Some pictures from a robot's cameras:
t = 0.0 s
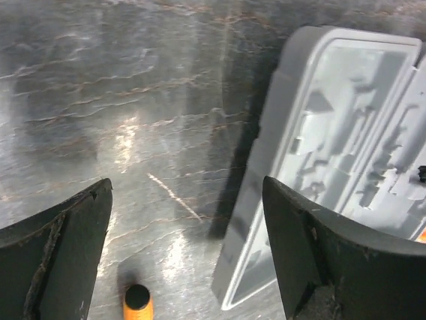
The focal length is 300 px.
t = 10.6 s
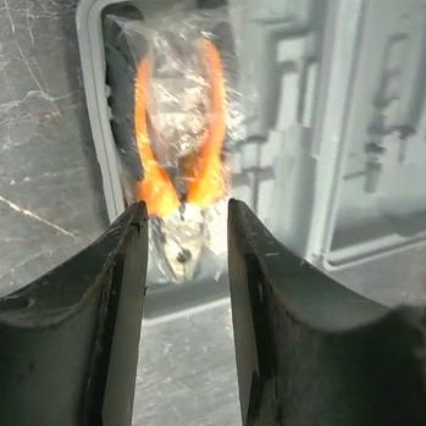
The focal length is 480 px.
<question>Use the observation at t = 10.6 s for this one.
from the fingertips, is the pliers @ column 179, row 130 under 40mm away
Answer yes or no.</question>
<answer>no</answer>
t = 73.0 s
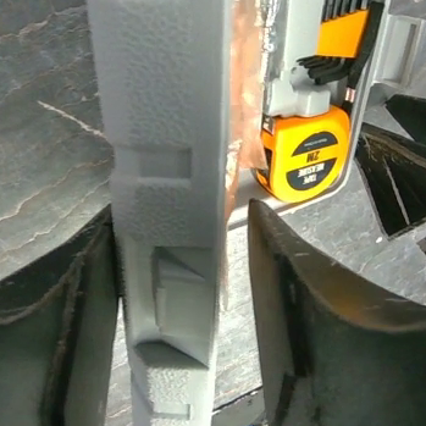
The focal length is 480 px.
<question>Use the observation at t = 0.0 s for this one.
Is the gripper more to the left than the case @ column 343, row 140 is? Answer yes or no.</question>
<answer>yes</answer>
